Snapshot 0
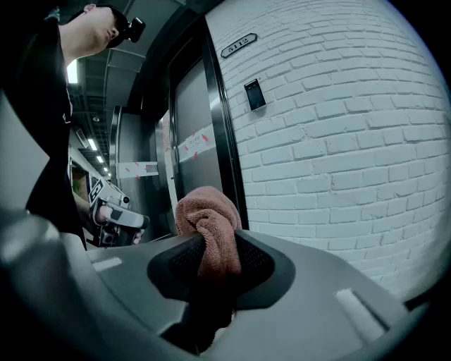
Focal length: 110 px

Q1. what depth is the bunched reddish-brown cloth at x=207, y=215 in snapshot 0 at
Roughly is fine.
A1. 96 millimeters

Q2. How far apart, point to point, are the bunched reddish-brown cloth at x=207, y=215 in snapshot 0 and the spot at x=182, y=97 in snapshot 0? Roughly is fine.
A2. 1526 millimeters

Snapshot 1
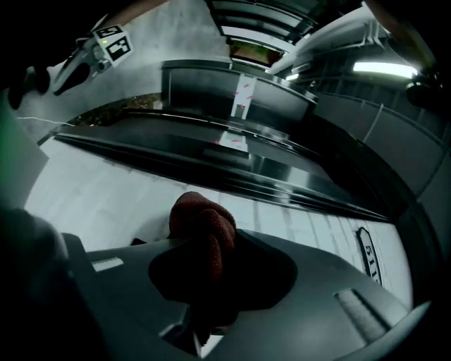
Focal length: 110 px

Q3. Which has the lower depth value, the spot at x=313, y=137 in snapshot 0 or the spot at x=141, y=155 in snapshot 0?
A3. the spot at x=313, y=137 in snapshot 0

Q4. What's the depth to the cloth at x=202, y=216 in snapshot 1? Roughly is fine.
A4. 91 millimeters

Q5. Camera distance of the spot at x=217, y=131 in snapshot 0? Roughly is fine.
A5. 512 millimeters

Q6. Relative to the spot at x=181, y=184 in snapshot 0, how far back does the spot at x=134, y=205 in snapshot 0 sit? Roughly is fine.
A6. 206 millimeters

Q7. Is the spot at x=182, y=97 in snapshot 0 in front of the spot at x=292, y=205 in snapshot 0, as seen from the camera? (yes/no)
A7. no

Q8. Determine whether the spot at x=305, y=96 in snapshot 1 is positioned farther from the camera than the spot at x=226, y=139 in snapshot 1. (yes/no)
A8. yes

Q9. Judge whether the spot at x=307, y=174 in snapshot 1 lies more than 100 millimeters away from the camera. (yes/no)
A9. yes

